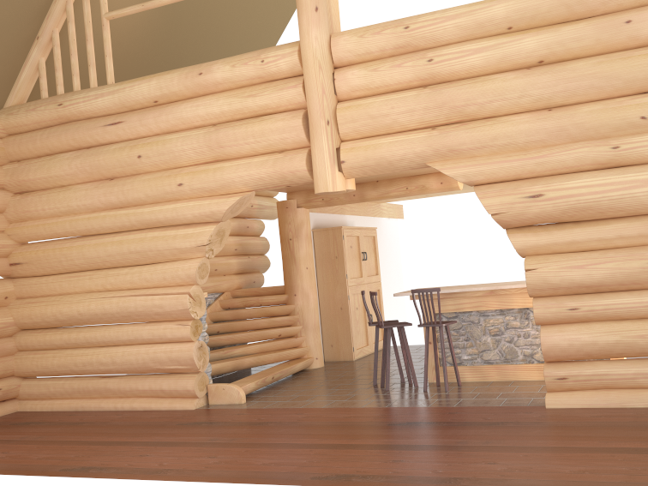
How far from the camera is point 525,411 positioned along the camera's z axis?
26.2ft

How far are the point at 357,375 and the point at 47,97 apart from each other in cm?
619

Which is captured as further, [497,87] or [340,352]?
[340,352]

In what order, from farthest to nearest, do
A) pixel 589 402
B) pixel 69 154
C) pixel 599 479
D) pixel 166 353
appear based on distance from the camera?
1. pixel 69 154
2. pixel 166 353
3. pixel 589 402
4. pixel 599 479

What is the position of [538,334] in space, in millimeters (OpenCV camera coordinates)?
(2786, 1191, 9833)

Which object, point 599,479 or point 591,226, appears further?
point 591,226

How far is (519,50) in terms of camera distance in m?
8.30

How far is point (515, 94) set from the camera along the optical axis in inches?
325

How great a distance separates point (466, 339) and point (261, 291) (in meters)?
4.34

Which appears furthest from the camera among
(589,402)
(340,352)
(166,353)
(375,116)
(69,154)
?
(340,352)

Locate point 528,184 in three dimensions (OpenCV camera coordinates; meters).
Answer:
(2.20, -0.63, 8.21)

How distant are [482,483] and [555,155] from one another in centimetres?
392

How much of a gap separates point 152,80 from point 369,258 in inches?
241

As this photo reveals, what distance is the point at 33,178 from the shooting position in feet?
36.0

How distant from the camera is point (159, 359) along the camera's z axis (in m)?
10.1

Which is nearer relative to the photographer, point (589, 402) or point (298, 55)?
point (589, 402)

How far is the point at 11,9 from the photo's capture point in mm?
10468

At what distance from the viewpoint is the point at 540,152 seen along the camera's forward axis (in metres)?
8.19

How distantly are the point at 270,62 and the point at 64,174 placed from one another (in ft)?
11.5

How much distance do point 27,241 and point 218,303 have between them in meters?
3.31

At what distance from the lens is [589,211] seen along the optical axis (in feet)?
26.1

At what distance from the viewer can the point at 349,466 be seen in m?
6.40

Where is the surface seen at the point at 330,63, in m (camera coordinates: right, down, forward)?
(0.08, -2.15, 9.16)
